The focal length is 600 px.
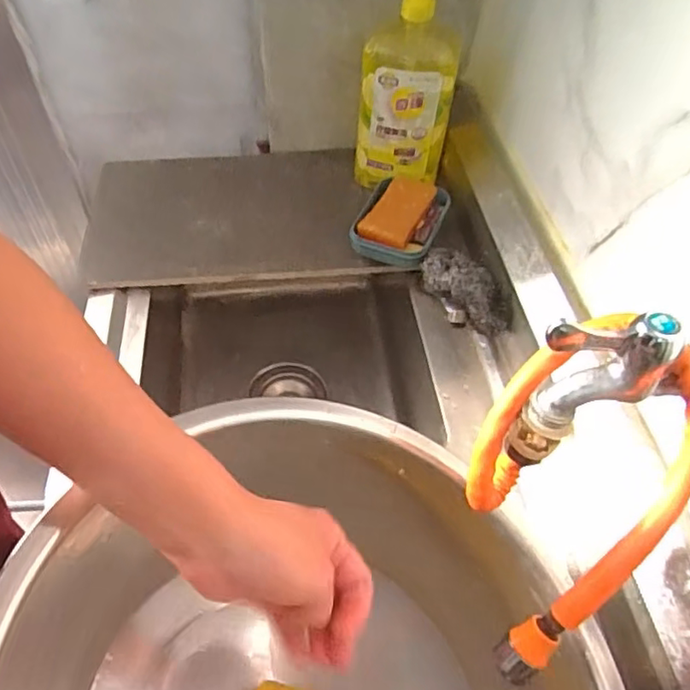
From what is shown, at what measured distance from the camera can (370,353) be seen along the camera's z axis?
90.0 centimetres

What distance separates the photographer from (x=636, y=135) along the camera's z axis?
18.77 inches

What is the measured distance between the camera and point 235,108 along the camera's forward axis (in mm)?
1012

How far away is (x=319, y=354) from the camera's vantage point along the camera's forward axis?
0.915 metres

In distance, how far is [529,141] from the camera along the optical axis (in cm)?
68.7

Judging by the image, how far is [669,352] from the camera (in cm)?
31.4

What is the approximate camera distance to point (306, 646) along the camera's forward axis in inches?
14.90

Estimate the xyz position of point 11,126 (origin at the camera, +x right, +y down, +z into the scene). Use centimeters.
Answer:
(-59.9, -39.2, 100.2)

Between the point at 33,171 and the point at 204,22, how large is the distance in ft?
1.484

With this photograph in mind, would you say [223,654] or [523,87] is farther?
[523,87]

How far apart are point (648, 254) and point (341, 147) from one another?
49.9cm

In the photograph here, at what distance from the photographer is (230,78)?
0.966 metres

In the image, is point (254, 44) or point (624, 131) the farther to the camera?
point (254, 44)

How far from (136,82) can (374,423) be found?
2.613ft

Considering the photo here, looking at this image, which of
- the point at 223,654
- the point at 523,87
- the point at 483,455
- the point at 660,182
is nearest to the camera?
the point at 483,455

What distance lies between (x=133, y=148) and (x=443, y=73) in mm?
629

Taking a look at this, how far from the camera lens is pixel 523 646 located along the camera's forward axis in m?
0.360

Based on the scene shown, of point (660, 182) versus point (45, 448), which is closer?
point (45, 448)

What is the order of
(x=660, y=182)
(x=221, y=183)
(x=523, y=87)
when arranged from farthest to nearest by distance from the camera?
(x=221, y=183)
(x=523, y=87)
(x=660, y=182)

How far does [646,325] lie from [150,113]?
948mm

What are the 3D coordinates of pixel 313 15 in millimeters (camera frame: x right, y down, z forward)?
(-43, -447, 786)

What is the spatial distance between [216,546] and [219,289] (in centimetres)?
66.8

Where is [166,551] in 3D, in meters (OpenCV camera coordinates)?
(-0.101, 0.115, 0.334)
